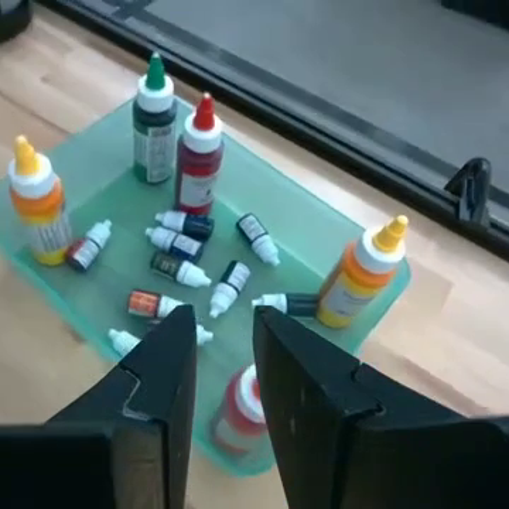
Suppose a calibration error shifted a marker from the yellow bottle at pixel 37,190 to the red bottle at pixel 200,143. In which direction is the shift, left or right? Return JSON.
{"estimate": "right"}
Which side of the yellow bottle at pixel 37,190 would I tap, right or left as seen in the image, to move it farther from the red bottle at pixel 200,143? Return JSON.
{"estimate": "right"}
